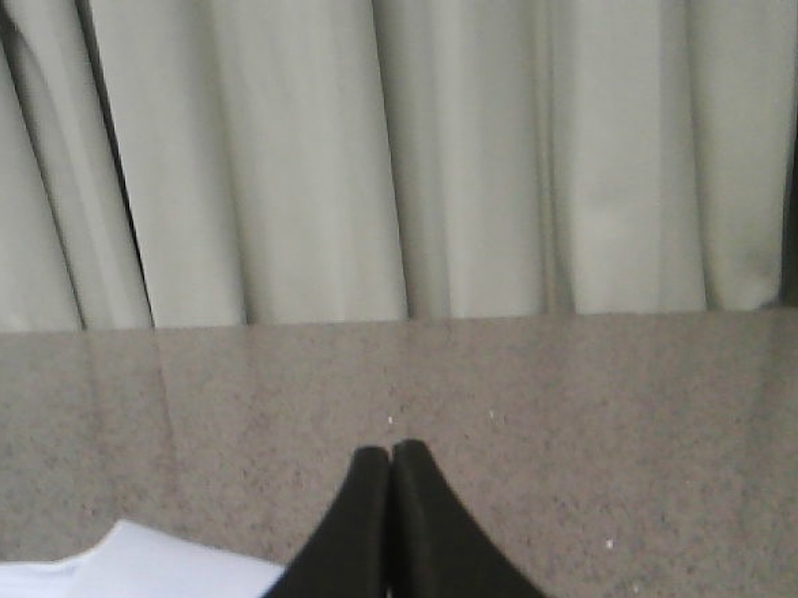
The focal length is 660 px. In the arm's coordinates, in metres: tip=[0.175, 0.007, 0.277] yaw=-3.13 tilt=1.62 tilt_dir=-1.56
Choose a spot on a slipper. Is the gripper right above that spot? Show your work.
Slipper: pixel (116, 594)
Spot straight below the gripper: below the image
Offset right in the image ~ -0.113 m
Offset up in the image ~ 0.110 m
Image right, in the arm's axes = (cos(yaw), sin(yaw)) = (cos(-3.13), sin(-3.13)) = (-1.000, -0.012)
Image up, in the arm's axes = (-sin(yaw), cos(yaw)) = (0.012, -1.000)
Move = offset right * image right + offset up * image up = -0.113 * (-1.000, -0.012) + 0.110 * (0.012, -1.000) = (0.114, -0.109) m
Goal = tip + move = (0.175, 0.007) + (0.114, -0.109) = (0.289, -0.102) m
Distance to move = sqrt(0.114**2 + (-0.109)**2) = 0.158 m
Lined up (within 0.02 m)? 0.158 >= 0.02, so no
